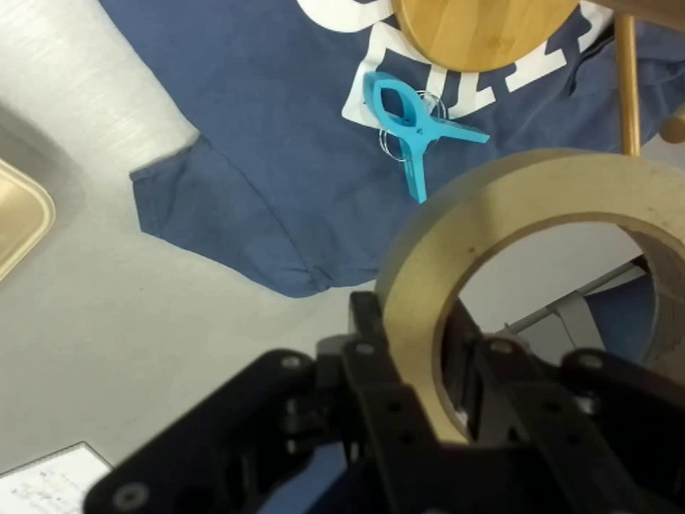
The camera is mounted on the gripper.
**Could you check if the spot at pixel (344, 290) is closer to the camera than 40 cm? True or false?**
false

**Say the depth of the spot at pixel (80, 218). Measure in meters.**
0.406 m

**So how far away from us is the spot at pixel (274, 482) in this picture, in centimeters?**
11.5 cm

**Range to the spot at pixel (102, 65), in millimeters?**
345 mm

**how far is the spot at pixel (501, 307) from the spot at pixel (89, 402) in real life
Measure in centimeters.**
48.0 cm

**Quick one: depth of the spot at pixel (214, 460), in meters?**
0.089 m

